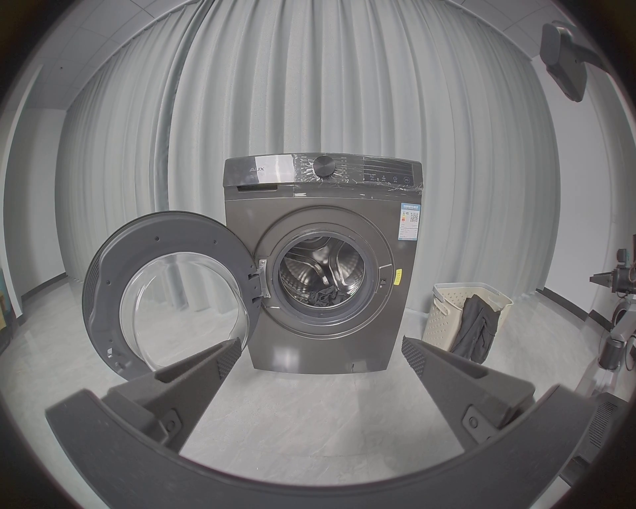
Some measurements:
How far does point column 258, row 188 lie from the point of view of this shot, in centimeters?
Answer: The depth is 45.5 centimeters.
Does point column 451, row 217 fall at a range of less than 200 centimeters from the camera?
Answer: yes
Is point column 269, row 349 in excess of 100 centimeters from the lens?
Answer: no
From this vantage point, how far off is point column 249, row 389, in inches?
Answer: I'd say 22.7 inches.
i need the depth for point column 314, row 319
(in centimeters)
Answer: 58.3 centimeters.
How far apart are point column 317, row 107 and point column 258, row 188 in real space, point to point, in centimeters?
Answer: Looks like 74.8 centimeters.
